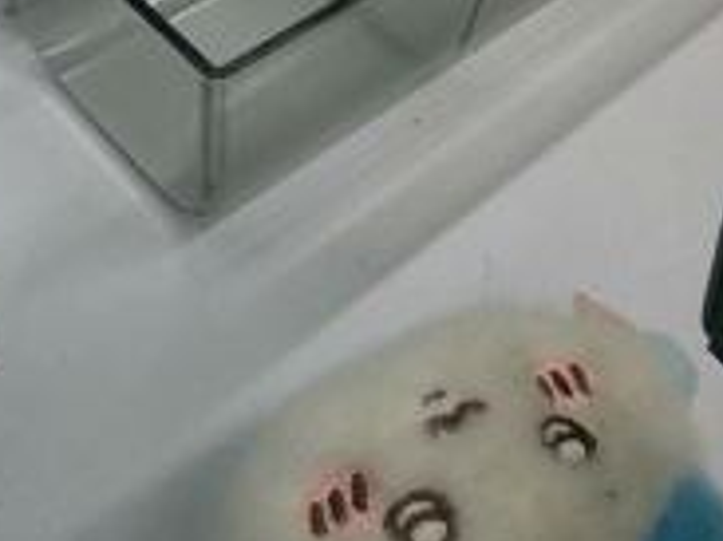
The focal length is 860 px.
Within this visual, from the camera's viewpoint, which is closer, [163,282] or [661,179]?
[163,282]

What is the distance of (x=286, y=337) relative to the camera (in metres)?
0.142

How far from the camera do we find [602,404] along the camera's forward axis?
0.366 ft

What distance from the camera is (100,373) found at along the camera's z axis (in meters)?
0.134

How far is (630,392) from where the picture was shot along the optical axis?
0.374 feet

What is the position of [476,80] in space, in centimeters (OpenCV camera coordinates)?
(2.3, -3.9, 17.9)

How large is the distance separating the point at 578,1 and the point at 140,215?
0.112m

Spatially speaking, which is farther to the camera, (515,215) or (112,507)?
(515,215)

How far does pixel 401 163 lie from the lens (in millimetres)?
165

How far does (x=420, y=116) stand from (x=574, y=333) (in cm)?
6.7

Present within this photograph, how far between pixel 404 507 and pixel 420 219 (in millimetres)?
68

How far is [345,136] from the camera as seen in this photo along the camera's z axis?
16.5 centimetres

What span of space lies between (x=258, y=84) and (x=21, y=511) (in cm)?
7.0

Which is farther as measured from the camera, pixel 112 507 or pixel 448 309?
pixel 448 309

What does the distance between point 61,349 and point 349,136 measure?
68 mm

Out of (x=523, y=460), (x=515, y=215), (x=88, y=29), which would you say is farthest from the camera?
(x=515, y=215)

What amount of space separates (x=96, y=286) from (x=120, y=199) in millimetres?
18

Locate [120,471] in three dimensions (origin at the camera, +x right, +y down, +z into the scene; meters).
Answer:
(-0.036, 0.030, 0.127)

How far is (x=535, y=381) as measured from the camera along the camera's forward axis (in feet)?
0.369

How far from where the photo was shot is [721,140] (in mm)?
180

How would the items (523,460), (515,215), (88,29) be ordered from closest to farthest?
(523,460) < (88,29) < (515,215)

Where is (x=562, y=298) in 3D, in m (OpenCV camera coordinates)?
(0.035, 0.005, 0.155)

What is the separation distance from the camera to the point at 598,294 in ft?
0.514
